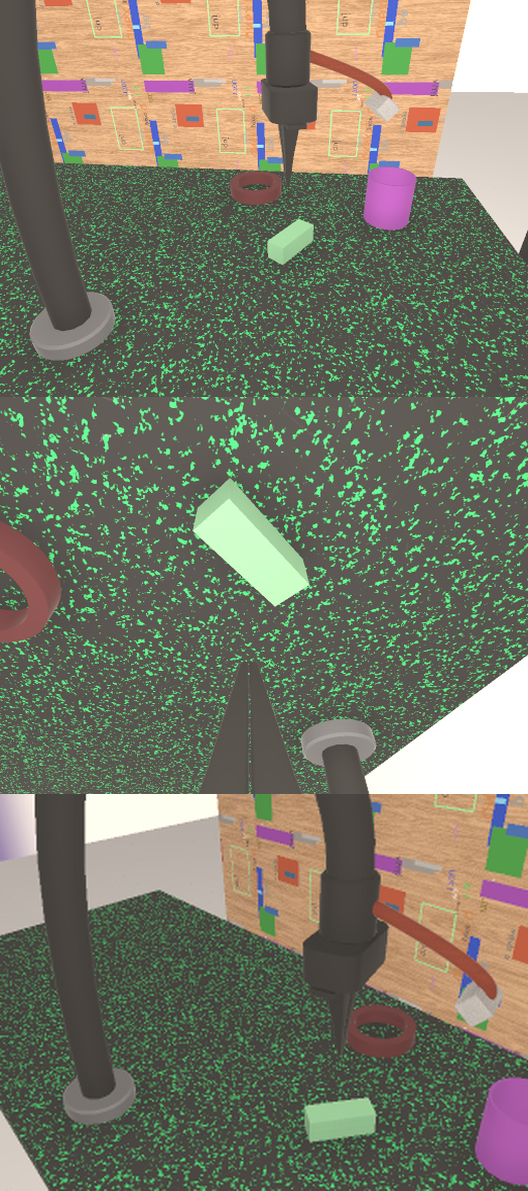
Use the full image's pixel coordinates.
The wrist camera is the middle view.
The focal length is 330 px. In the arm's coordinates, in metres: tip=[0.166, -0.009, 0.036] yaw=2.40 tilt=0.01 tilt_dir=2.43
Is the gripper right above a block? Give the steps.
Block: at (250, 543)
Going straight down, the gripper lands at: (246, 567)
Offset right in the picture ≈ 0.003 m
Offset up in the picture ≈ 0.016 m
Picture right, in the arm's axes = (cos(yaw), sin(yaw)) = (cos(2.40), sin(2.40)) = (-0.737, 0.675)
Picture up, in the arm's axes = (-sin(yaw), cos(yaw)) = (-0.675, -0.737)
Move = offset right × picture right + offset up × picture up = 0.003 × (-0.737, 0.675) + 0.016 × (-0.675, -0.737) = (-0.013, -0.010) m
New position = tip + move = (0.166, -0.009) + (-0.013, -0.010) = (0.153, -0.019) m
Length of the move = √((-0.013)² + (-0.010)²) = 0.016 m
Lined up (within 0.02 m)? 0.016 < 0.02, so yes
